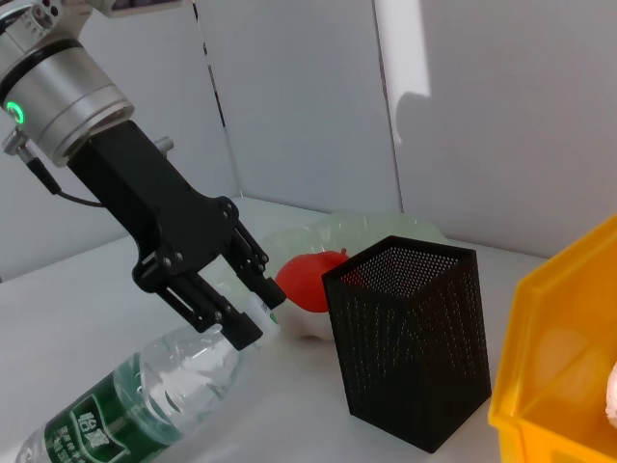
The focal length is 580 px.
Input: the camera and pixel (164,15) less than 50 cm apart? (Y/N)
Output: N
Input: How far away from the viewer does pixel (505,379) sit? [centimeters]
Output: The camera is 29.4 cm from pixel (505,379).
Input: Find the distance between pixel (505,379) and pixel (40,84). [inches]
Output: approx 11.1 in
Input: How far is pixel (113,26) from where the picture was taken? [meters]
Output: About 0.876 m from the camera.
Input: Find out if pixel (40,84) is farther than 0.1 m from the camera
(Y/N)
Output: Y
